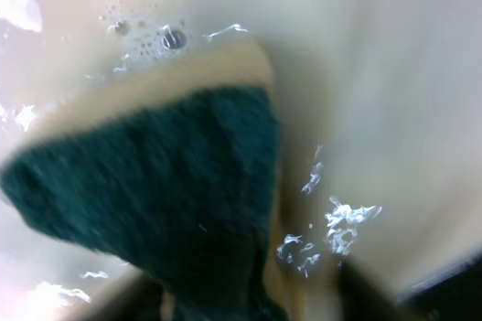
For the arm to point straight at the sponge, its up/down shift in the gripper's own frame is 34mm up.
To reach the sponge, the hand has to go left.
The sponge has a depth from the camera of 82mm.
